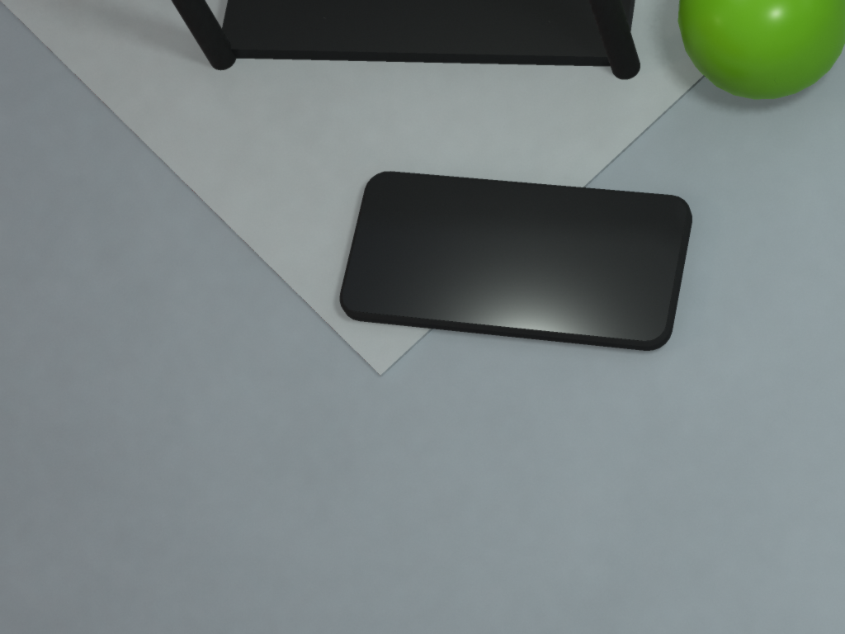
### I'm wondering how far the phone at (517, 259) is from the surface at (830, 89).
Approx. 6.5 in.

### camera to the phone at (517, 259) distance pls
Approx. 44.6 in.

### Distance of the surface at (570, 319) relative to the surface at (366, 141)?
Approx. 5.7 in.

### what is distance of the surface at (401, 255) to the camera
Approx. 45.2 in.

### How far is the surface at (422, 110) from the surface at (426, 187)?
Approx. 1.9 in.

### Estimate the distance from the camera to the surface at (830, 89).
Approx. 45.0 in.

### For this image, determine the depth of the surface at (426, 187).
Approx. 45.6 in.

